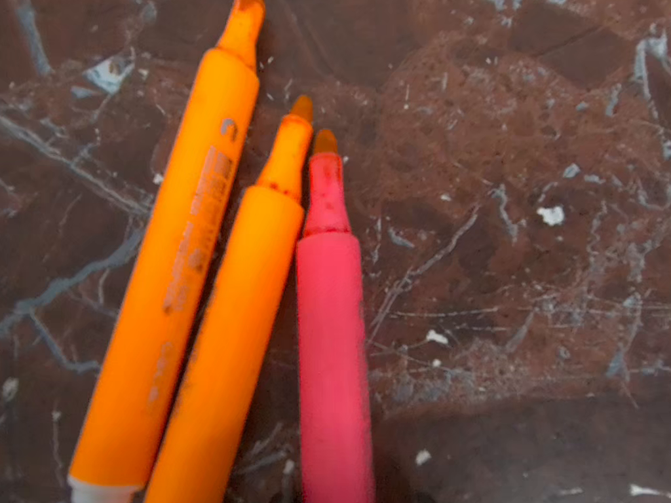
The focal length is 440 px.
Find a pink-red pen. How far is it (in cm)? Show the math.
Pixel: (332, 355)
Opposite edges: (299, 398), (369, 397)
Apparent size = sqrt((369 - 299)^2 + (398 - 397)^2) = 70 px
True size ≈ 1.5 cm
Depth = focal length * true size / apparent size = 440 * 1.5 / 70 = 9.4 cm
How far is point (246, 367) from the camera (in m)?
0.095
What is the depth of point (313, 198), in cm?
10.5
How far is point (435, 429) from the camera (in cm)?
10.2
